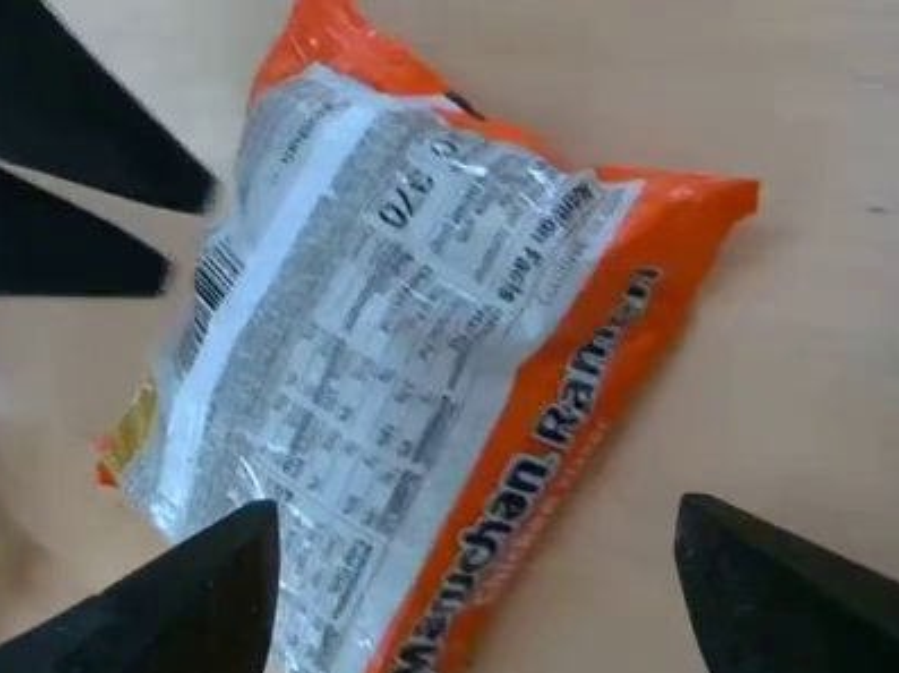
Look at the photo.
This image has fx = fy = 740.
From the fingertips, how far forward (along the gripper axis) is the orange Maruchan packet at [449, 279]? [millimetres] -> roughly 36 millimetres
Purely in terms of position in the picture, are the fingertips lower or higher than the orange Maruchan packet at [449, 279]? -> lower
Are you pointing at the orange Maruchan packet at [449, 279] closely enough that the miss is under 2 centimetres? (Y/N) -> N
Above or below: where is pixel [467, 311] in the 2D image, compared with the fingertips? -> above
